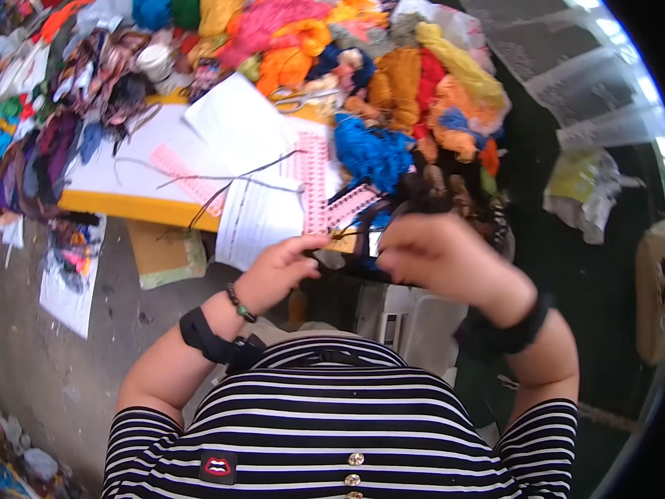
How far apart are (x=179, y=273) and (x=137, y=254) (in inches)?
7.82

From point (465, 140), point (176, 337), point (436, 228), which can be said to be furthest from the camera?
point (465, 140)

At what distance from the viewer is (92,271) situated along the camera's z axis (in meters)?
1.026

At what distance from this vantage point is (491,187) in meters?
0.827

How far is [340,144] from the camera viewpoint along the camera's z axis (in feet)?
2.229

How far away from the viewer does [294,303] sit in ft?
4.104

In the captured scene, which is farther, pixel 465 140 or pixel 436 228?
pixel 465 140

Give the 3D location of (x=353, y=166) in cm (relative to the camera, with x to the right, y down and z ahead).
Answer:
(6.0, -22.5, 66.9)

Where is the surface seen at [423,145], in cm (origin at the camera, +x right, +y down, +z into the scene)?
(29.5, -32.4, 72.8)

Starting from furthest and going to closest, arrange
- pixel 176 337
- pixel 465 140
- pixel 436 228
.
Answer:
1. pixel 465 140
2. pixel 176 337
3. pixel 436 228

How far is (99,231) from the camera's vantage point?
1.040 metres

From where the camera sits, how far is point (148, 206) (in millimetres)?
572

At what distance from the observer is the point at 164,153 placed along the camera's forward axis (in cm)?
56.6

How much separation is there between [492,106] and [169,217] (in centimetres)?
108.5

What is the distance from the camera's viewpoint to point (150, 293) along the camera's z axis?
1082 millimetres

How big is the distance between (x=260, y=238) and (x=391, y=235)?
0.478m

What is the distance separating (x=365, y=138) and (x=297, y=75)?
28.9cm

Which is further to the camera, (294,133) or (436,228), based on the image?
(294,133)

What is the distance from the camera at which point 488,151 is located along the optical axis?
2.574ft

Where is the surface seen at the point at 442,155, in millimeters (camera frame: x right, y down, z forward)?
(345, -285, 698)

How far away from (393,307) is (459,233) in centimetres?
61.3

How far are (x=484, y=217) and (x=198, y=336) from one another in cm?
79.0
